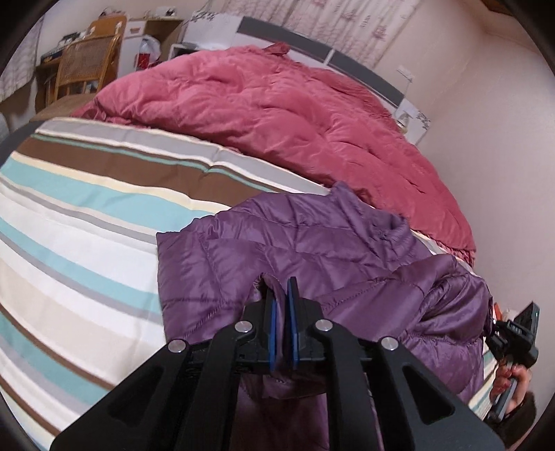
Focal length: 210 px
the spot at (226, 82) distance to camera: 51.6cm.
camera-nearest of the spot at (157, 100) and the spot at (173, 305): The spot at (173, 305).
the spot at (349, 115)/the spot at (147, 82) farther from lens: The spot at (349, 115).
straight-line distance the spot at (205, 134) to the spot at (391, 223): 37.7cm.
